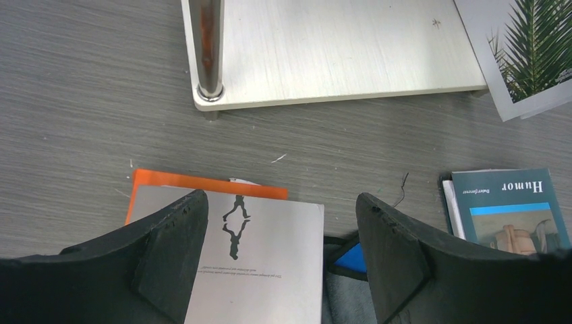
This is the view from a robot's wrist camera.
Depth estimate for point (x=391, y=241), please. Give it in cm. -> Around 10.0 cm.
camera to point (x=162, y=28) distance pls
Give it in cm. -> Depth: 41.1 cm.
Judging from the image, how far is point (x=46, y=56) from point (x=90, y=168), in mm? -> Best guess: 160 mm.
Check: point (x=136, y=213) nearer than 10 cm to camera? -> no
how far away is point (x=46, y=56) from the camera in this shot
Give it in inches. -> Looks like 14.4 in.
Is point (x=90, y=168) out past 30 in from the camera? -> no
